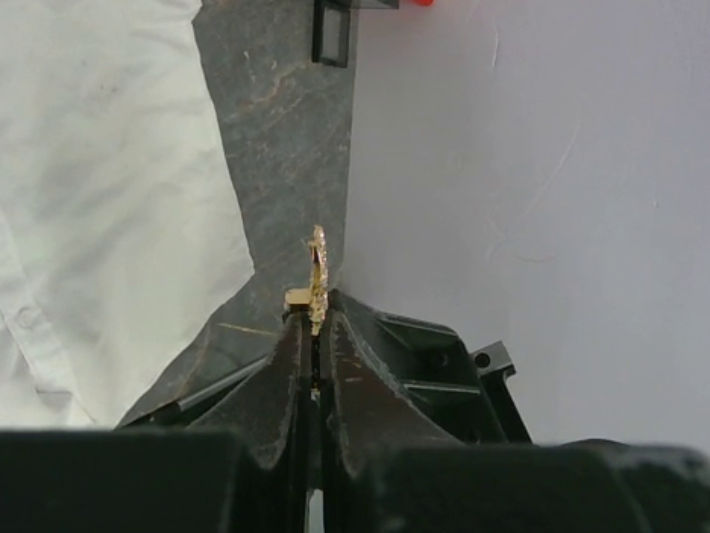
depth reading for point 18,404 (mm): 391
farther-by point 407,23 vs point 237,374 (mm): 142
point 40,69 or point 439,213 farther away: point 439,213
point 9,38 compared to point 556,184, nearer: point 9,38
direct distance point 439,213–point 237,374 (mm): 350
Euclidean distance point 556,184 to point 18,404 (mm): 619
